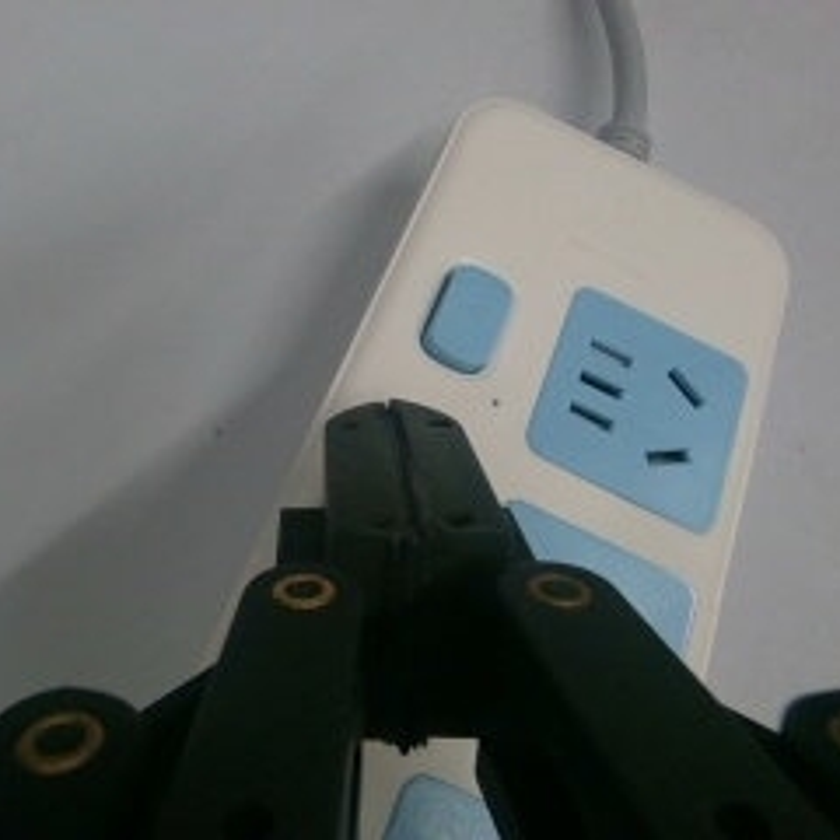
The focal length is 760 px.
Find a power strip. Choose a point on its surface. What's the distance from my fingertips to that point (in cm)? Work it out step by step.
Where the fingertips would meet: pixel (380, 470), depth ≈ 11.4 cm
Power strip: pixel (575, 316), depth ≈ 13.0 cm
Forward = object depth − fingertip depth = 13.0 − 11.4 = 1.6 cm
Right of the fingertips ≈ 3.5 cm
Down from the fingertips ≈ -2.5 cm
Straight-line distance = √(forward² + right² + down²) = √(1.6² + 3.5² + (-2.5)²) = 4.6 cm
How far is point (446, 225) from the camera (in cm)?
13.1
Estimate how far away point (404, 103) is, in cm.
17.5
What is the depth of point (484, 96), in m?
0.181
